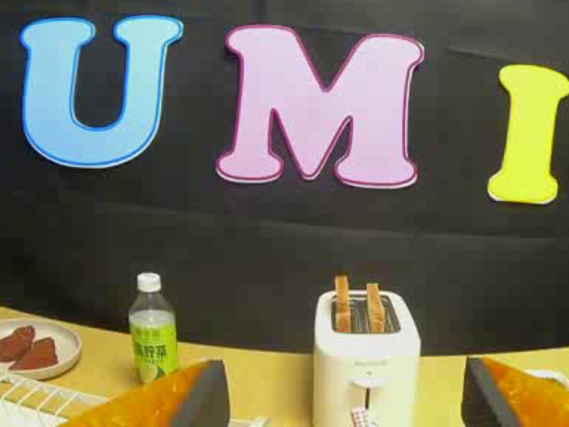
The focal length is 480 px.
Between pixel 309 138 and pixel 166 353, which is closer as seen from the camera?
pixel 166 353

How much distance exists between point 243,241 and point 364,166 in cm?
25.3

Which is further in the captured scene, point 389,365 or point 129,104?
point 129,104

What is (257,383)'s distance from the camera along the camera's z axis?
26.46 inches

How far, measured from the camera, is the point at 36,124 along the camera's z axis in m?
0.78

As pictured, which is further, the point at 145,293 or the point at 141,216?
the point at 141,216

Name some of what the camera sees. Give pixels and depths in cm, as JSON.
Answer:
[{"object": "white toaster", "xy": [365, 380], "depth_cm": 48.3}, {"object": "green bottle", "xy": [152, 330], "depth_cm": 56.8}, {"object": "black cloth wall", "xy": [314, 244], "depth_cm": 82.6}, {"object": "small round dish", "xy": [25, 347], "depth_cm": 66.0}]

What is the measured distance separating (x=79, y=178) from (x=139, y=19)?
1.087ft

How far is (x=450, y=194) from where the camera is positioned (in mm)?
822

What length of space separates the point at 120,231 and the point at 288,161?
0.33m

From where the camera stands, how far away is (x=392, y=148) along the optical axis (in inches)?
31.53

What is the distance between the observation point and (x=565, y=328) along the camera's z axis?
0.88 metres

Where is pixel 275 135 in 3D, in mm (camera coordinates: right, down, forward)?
(-16, -147, 791)

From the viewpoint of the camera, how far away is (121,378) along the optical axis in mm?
648

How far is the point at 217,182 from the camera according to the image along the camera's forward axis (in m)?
0.80

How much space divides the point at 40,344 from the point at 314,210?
52.8 centimetres

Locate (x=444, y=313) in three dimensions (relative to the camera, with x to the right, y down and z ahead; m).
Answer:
(0.292, 0.221, 0.856)

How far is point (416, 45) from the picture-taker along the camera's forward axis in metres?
0.77
